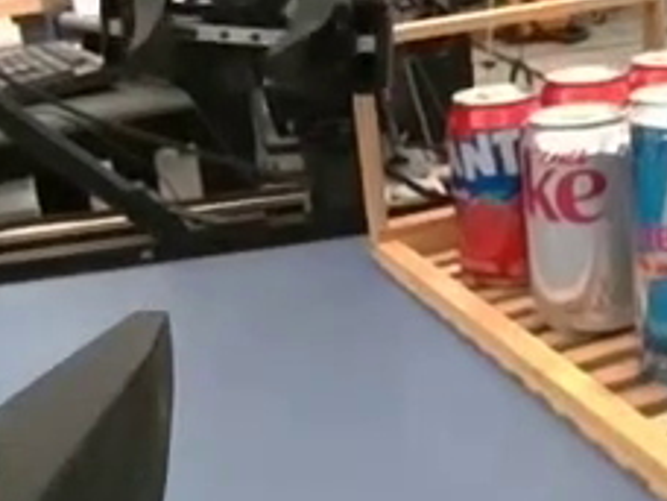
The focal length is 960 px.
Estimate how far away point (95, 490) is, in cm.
6.4
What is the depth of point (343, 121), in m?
0.754
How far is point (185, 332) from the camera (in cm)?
61.9
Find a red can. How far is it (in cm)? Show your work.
Position in the image: (490, 112)
Edge pixels: (481, 279), (494, 86)
Apparent size = √((494 - 481)² + (279 - 86)²) = 193 px
True size ≈ 12.4 cm
Depth = focal length · true size / apparent size = 960 · 12.4 / 193 = 61.7 cm
